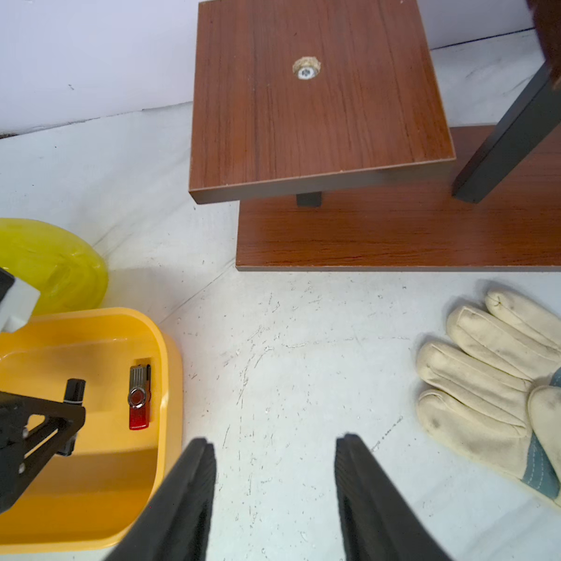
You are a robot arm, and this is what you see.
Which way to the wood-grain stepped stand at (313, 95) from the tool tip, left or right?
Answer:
Right.
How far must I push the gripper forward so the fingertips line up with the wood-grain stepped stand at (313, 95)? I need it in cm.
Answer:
Approximately 15.8 cm.
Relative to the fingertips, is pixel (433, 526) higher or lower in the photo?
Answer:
Lower.
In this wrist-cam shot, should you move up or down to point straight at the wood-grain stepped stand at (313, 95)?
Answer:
Up.
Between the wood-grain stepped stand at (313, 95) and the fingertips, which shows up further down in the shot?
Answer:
The fingertips.
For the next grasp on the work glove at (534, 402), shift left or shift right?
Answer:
Right.
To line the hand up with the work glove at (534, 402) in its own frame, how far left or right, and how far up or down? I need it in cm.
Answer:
Right 21.4 cm, then down 11.6 cm.
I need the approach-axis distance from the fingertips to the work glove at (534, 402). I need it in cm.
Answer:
Approximately 12.7 cm.
